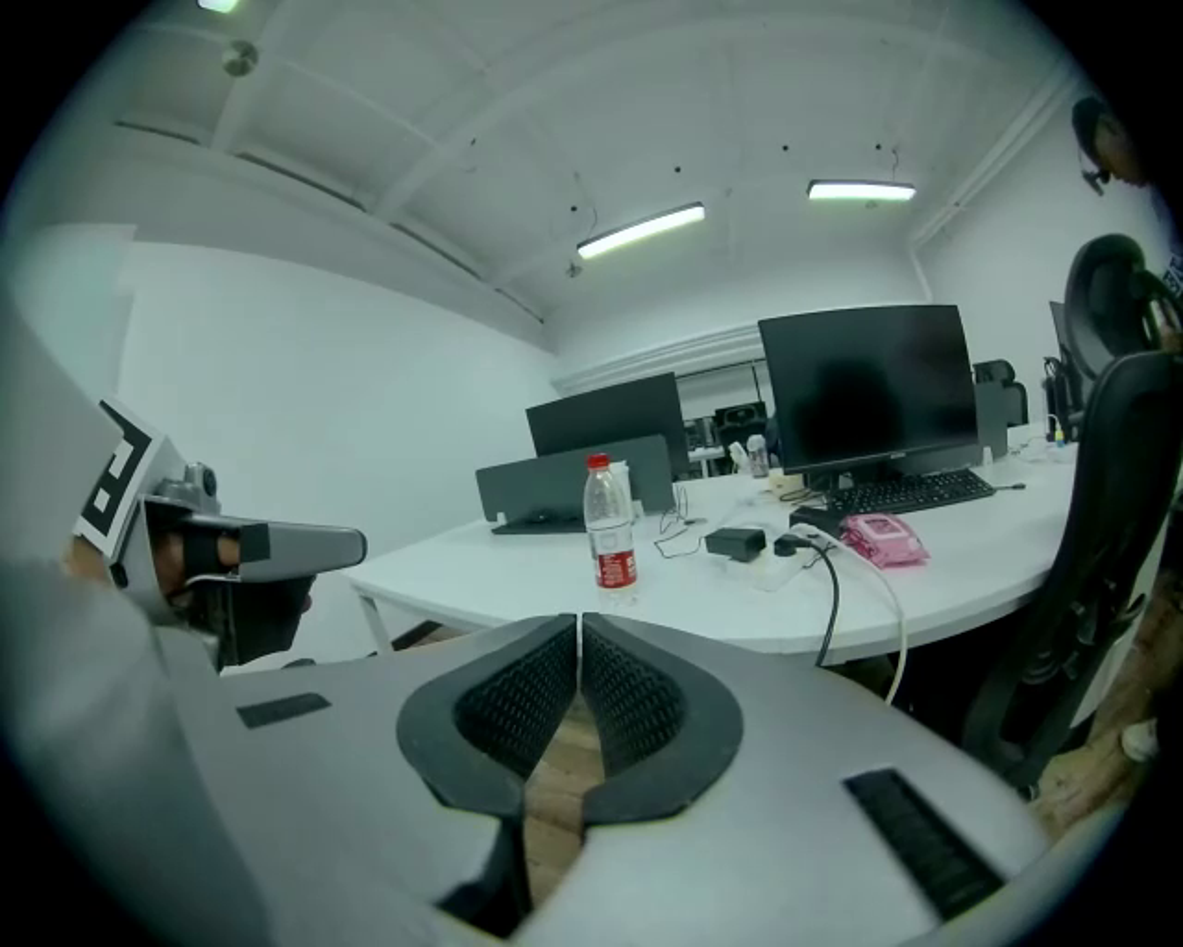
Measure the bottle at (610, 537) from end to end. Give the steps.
Physical size ≈ 19.6 cm
Opposite edges: (600, 453), (617, 589)
Apparent size = √((617 - 600)² + (589 - 453)²) = 137 px
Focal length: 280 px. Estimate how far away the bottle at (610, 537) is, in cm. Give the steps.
Depth = focal length · physical size / apparent size = 280 · 19.6 / 137 = 40.1 cm
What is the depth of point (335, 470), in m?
1.185
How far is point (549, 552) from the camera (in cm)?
71.6
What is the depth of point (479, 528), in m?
1.190
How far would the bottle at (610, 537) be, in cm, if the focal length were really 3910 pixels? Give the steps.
Depth = focal length · physical size / apparent size = 3910 · 19.6 / 137 = 559.4 cm
